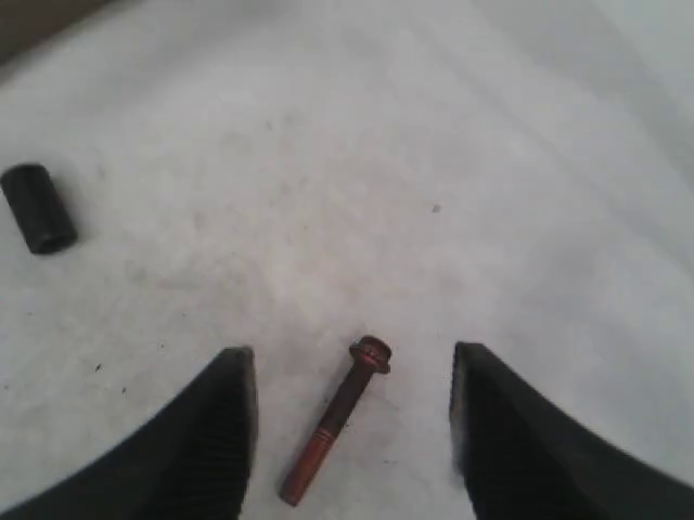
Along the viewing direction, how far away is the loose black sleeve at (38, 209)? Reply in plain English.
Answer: That's 19.5 cm.
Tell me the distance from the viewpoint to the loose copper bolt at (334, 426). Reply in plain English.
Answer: Maybe 20.2 cm.
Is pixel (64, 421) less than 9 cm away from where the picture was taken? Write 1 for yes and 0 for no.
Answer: 0
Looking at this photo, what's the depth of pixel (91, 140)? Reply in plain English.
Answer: It's 22.1 cm away.
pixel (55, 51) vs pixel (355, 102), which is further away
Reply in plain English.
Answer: Pixel (355, 102), by depth.
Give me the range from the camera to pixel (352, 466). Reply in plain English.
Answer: 20.5 cm, roughly.
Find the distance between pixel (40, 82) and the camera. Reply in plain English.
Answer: About 22.3 cm from the camera.
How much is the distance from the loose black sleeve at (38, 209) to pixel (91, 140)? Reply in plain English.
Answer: The distance is about 4.0 cm.
